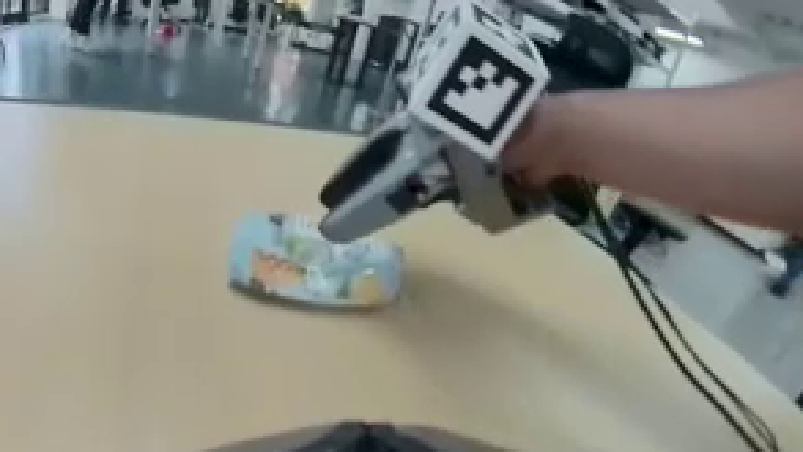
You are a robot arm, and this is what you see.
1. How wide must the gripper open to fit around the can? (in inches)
2.3
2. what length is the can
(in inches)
5.6
